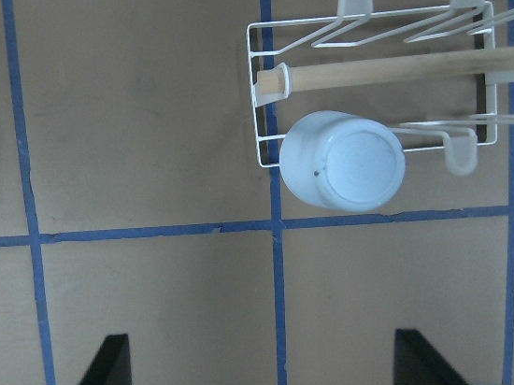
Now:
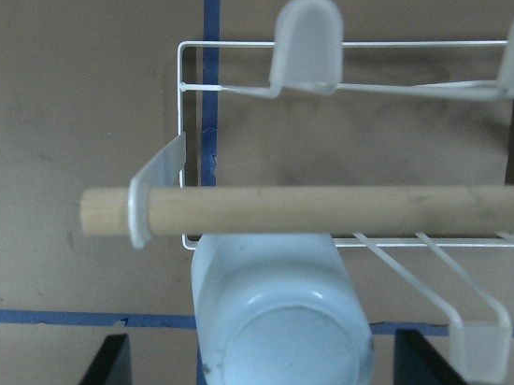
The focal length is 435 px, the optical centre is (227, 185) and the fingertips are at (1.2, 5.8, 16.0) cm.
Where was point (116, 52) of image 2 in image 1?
[203, 37]
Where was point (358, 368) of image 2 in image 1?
[397, 165]
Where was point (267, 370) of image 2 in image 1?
[349, 170]
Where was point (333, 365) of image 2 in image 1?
[384, 164]
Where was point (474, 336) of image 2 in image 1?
[457, 143]
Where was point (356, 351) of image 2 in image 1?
[395, 154]
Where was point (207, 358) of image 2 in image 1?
[316, 166]
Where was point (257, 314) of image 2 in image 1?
[342, 138]
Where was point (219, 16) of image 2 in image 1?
[270, 6]
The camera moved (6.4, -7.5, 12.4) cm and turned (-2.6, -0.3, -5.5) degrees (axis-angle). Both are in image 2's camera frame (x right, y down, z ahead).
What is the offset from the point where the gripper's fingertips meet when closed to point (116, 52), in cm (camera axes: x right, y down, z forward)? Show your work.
In image 1: (203, 37)
Lens distortion: small
Without the rotation = (203, 37) rotated by (2.6, 0.3, 5.5) degrees = (220, 13)
Parallax in x = 220 - 116 = 104 px
Pixels from centre = 220 - 227 = -7 px
Depth = (focal length * move right - pixels from centre * move ahead) / parallax = (435 * 6.4 - (-7) * 12.4) / 104 = (2784 - (-86.8)) / 104 = 2870.8 / 104 = 27.6 cm
Right of the camera = (x - centre x) * depth / focal length = (116 - 227) * 27.6 / 435 = -7.0 cm
Down from the camera = (y - centre y) * depth / focal length = (52 - 185) * 27.6 / 435 = -8.4 cm
Offset = (right, down, depth) - fingertips = (-7.0, -8.4, 27.6) - (1.2, 5.8, 16.0) = (-8.2, -14.2, 11.6) cm
Between the fingers? no
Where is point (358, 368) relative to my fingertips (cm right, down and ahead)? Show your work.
In image 1: (397, 165)
Lens distortion: small
Without the rotation = (397, 165) rotated by (2.6, 0.3, 5.5) degrees = (402, 162)
Parallax in y = 162 - 368 = -206 px
Pixels from centre = 162 - 185 = -23 px
Depth = (focal length * move down - pixels from centre * move ahead) / parallax = (435 * (-7.5) - (-23) * 12.4) / (-206) = (-3262.5 - (-285.2)) / (-206) = -2977.3 / (-206) = 14.5 cm
Right of the camera = (x - centre x) * depth / focal length = (358 - 227) * 14.5 / 435 = 4.4 cm
Down from the camera = (y - centre y) * depth / focal length = (368 - 185) * 14.5 / 435 = 6.1 cm
Offset = (right, down, depth) - fingertips = (4.4, 6.1, 14.5) - (1.2, 5.8, 16.0) = (3.2, 0.3, -1.5) cm
Between the fingers? maybe
